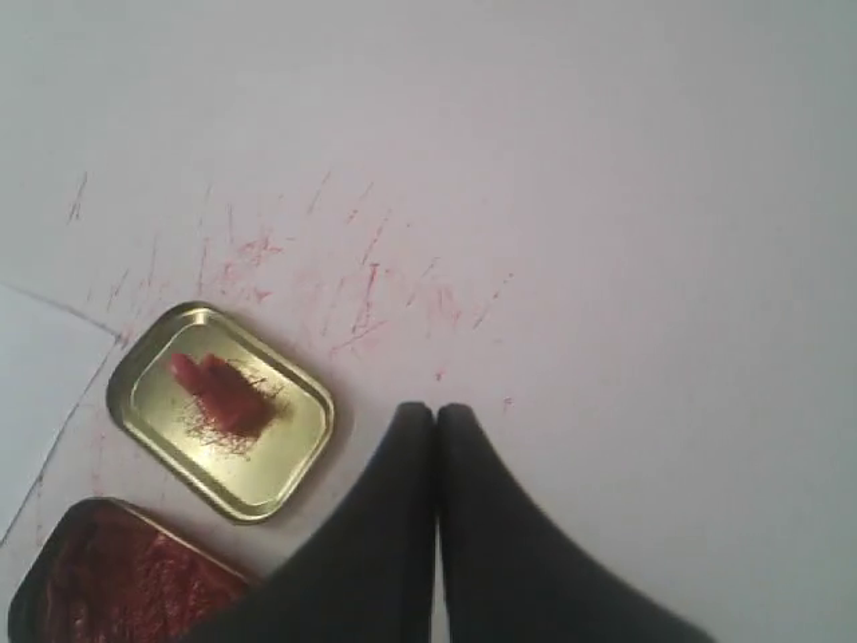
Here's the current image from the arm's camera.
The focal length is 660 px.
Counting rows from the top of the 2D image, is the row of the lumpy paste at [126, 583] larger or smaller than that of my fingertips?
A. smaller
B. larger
B
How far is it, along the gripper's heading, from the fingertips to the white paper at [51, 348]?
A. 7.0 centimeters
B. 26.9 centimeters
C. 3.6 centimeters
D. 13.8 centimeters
B
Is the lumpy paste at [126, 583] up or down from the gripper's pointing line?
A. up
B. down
B
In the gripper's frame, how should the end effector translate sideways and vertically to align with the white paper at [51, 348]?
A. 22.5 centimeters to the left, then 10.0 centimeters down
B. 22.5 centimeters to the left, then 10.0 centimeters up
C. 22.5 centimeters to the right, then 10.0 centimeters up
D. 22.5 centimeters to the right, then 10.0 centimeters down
A
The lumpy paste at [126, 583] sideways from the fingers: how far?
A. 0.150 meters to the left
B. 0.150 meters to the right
A
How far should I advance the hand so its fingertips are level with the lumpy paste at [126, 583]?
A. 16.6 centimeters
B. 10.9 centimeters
A
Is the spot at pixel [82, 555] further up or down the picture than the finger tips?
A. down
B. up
A
